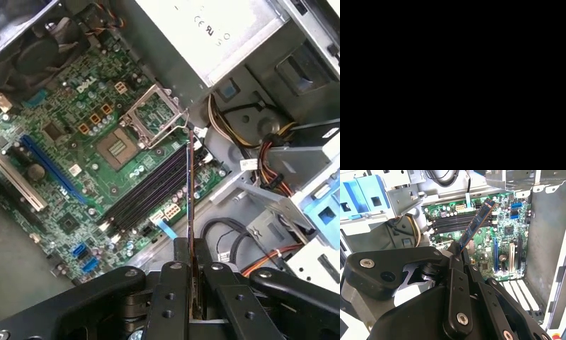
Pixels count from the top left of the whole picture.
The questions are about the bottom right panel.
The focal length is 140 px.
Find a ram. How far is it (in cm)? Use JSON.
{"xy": [476, 226], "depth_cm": 13.5}
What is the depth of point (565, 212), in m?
0.219
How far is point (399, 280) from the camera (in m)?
0.072
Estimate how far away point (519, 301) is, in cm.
34.8
